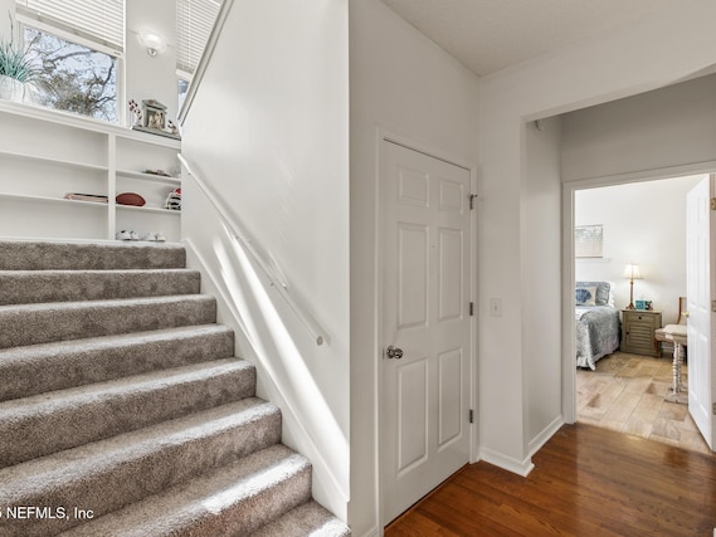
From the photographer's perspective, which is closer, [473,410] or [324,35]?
[324,35]

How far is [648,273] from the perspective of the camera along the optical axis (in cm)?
595

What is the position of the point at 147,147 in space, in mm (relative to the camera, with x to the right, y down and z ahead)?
(-2476, -1423, 4234)

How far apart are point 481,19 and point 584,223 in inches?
227

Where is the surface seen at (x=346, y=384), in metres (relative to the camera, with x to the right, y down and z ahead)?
(-0.05, 0.56, 1.73)

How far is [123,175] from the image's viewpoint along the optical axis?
403 cm

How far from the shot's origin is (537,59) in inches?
96.0

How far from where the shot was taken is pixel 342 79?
5.69 ft

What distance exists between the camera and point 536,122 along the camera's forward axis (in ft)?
9.21

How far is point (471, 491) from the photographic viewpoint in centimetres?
229

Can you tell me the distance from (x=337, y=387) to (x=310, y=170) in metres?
1.14

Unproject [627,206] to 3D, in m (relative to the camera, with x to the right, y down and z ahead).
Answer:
(4.63, -1.06, 6.17)

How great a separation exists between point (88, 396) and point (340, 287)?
126 cm

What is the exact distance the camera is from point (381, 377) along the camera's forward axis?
6.27 feet

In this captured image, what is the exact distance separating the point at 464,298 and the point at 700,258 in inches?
85.7

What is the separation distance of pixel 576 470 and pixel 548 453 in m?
0.26

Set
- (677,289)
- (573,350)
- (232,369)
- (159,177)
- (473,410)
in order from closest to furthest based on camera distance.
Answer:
1. (232,369)
2. (473,410)
3. (573,350)
4. (159,177)
5. (677,289)

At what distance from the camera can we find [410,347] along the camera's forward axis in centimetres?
211

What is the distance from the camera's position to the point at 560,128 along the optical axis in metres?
3.25

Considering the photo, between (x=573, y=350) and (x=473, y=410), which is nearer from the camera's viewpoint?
(x=473, y=410)

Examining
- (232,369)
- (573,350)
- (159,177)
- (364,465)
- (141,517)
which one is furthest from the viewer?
(159,177)

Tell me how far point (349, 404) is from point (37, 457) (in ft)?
4.31

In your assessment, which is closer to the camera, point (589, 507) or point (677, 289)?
point (589, 507)
